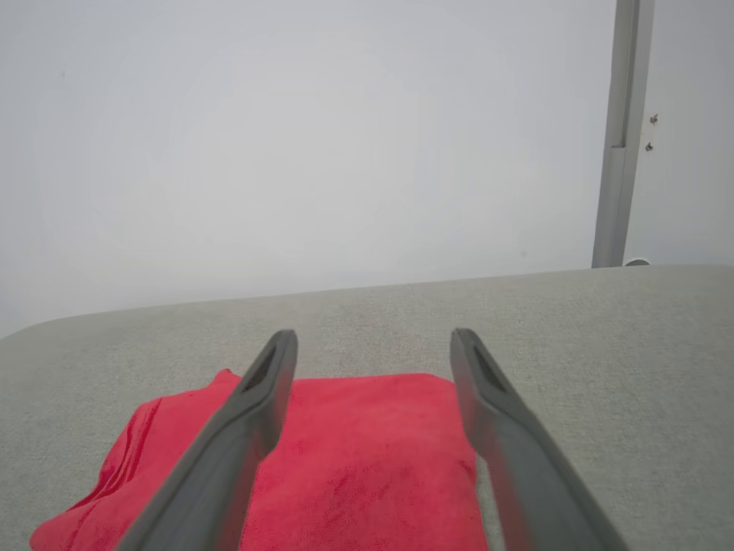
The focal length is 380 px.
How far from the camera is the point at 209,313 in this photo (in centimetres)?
47.7

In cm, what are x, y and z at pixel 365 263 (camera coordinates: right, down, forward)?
(-0.2, -1.9, 62.5)

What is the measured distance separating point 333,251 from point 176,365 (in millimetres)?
307

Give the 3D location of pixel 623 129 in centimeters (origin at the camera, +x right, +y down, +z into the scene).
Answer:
(35.8, -20.4, 51.7)

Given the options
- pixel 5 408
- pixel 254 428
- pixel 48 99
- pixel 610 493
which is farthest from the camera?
pixel 48 99

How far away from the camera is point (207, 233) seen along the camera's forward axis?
61.0cm

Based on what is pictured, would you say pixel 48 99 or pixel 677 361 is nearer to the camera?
pixel 677 361

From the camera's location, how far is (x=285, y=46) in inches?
18.76

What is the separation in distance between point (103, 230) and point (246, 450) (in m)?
0.69

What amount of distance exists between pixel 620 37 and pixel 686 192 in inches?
9.84

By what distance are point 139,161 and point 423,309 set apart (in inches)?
18.96

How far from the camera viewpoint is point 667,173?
0.54 m

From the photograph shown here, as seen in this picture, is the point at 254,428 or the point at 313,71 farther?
the point at 313,71

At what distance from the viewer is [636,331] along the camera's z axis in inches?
11.52

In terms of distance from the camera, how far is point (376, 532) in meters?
0.17

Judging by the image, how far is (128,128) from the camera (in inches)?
20.86

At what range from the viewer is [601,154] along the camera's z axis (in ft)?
1.74

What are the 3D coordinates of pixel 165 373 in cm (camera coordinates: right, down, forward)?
(-19.9, 9.7, 36.7)

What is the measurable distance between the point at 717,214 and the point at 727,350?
1.424 ft

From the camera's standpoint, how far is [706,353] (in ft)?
0.85

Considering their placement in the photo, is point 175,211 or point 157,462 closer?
point 157,462

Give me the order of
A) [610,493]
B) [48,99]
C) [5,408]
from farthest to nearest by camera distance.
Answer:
[48,99] > [5,408] > [610,493]

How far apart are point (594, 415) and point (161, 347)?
418mm
